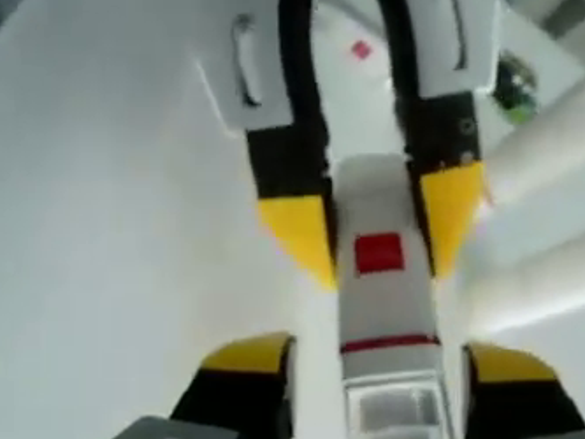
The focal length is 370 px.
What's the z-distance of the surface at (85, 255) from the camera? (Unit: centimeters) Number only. 15.3
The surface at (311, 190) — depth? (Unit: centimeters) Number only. 11.3
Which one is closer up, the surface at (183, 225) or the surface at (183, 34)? surface at (183, 225)
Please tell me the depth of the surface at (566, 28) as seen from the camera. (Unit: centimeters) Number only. 201.7
